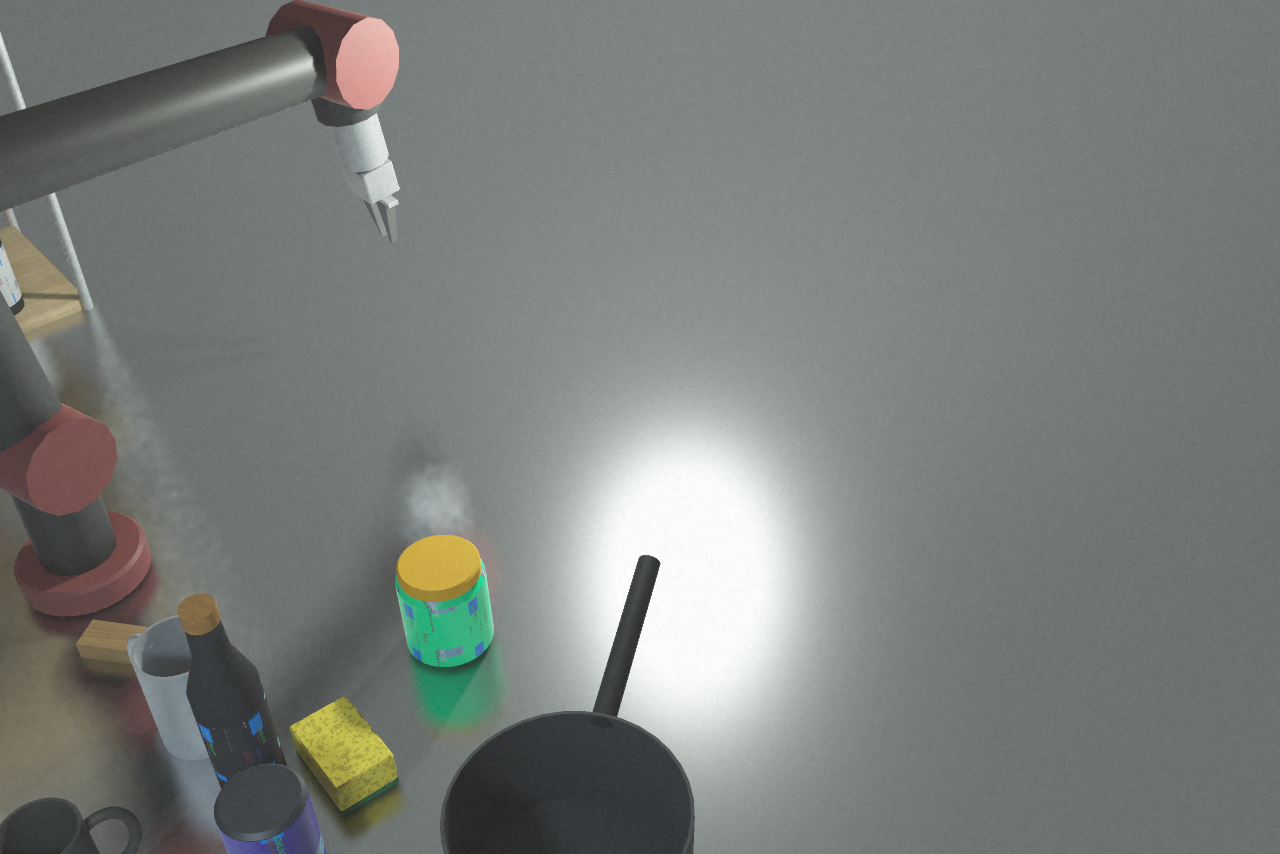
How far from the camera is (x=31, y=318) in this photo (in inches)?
70.66

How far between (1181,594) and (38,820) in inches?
43.10

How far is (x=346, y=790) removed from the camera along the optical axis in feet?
3.803

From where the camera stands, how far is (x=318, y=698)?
4.204 feet

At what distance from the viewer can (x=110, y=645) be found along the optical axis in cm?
131.7

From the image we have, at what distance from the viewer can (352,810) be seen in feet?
3.864

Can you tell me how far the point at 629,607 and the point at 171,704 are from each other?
16.45 inches

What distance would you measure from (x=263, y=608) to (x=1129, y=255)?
1.271m

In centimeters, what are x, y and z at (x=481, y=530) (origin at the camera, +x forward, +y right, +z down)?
(146.2, -17.6, 11.5)

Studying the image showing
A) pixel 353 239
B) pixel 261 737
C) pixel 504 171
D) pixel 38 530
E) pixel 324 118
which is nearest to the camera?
pixel 261 737

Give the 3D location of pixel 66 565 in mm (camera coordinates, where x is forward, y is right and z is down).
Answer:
(1365, -593, 143)

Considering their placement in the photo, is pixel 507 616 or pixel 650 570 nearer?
pixel 650 570

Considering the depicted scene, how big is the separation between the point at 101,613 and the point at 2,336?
0.331 metres

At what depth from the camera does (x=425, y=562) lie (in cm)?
127.2

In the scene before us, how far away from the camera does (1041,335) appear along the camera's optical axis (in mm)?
1725

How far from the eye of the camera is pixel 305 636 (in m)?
1.345
